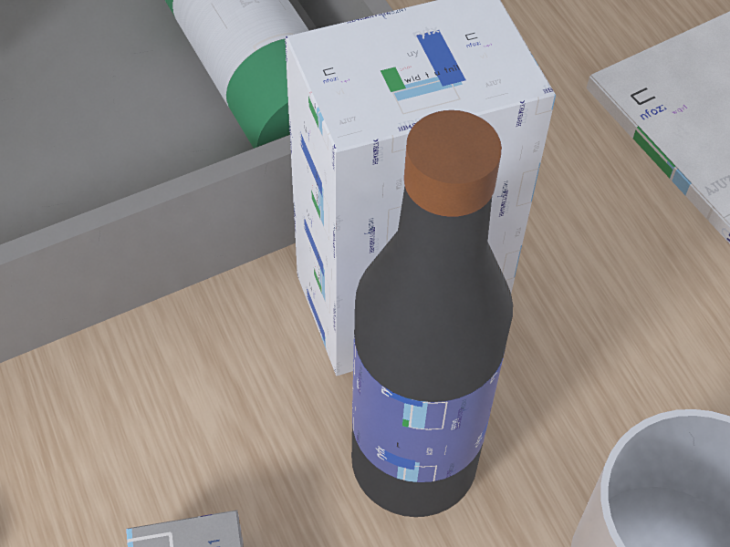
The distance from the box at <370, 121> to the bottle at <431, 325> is 3.3 inches.
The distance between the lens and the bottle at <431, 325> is 16.6 inches.
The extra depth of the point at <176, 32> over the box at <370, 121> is 10.3 inches.
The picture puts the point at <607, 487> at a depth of 18.8 inches.
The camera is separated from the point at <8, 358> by 23.3 inches.
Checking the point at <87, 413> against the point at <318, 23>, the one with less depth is the point at <87, 413>.
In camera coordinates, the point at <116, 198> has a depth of 25.4 inches.
